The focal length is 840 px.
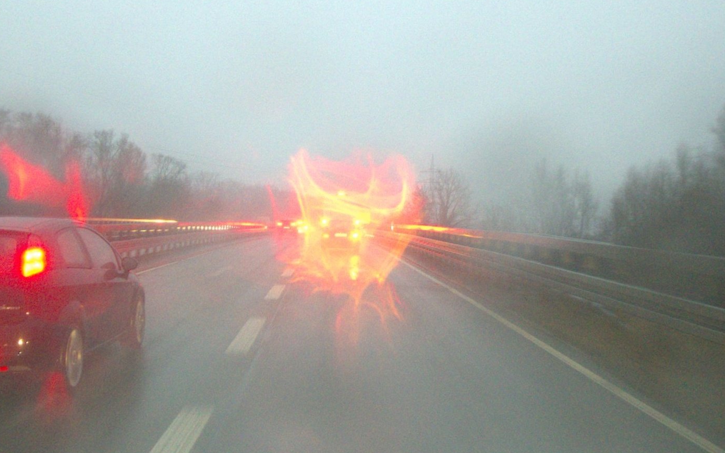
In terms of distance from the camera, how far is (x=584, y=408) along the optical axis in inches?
274

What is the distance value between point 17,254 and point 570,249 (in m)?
9.79

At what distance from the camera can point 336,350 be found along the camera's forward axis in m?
9.83

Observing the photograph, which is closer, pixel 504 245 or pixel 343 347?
pixel 343 347

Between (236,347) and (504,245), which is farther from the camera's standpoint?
(504,245)

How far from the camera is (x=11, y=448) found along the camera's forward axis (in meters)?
5.56

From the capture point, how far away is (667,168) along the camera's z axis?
15445 mm

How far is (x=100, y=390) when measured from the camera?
7252 millimetres

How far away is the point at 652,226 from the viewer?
1605cm

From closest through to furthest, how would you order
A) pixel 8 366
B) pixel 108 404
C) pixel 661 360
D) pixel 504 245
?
1. pixel 8 366
2. pixel 108 404
3. pixel 661 360
4. pixel 504 245

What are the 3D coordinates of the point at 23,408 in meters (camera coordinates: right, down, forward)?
(-2.36, 1.21, 5.84)

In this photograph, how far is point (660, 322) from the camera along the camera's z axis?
372 inches

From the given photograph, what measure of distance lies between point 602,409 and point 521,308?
6.60m

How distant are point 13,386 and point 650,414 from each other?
505 centimetres

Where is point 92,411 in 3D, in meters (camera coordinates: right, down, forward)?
(-2.06, 1.34, 6.37)

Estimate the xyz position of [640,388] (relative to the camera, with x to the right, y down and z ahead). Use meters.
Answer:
(2.62, 1.46, 8.01)

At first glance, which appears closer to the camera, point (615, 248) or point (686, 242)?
point (615, 248)

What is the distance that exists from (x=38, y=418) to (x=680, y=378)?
19.1 feet

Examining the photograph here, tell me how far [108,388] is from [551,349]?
5502 millimetres

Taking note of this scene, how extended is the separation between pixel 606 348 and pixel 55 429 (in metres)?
6.47

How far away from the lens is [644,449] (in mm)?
5877

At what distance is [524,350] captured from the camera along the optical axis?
9937 mm

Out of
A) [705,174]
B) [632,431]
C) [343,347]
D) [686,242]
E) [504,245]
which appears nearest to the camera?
[632,431]
